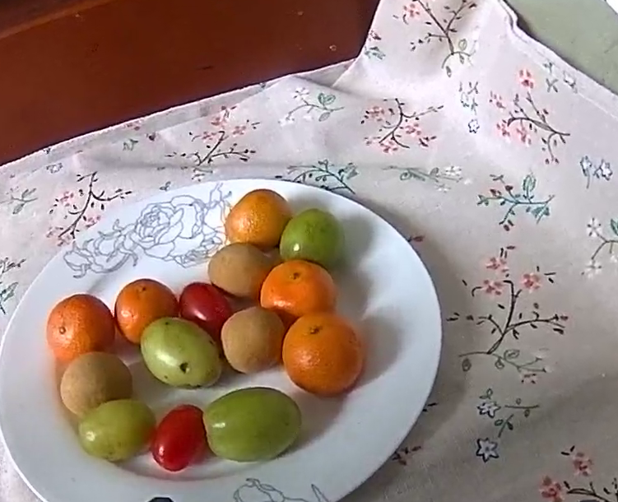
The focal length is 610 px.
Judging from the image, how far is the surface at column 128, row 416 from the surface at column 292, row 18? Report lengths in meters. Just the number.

0.284

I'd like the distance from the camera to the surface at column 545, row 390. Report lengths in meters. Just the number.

0.238

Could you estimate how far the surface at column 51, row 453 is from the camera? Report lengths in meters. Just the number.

0.229

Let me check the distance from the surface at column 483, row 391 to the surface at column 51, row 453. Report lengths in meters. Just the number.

0.184

